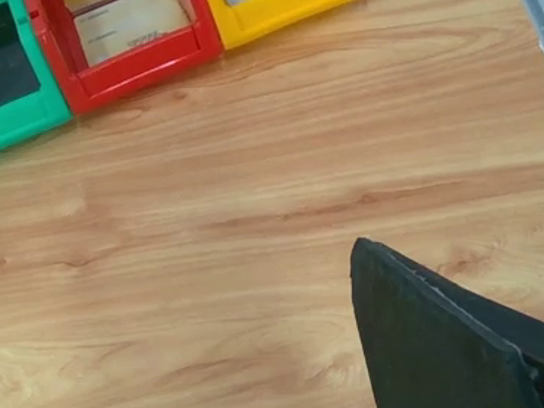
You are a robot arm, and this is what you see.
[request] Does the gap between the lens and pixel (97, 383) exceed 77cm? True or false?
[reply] False
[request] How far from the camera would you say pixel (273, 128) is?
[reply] Approximately 18.2in
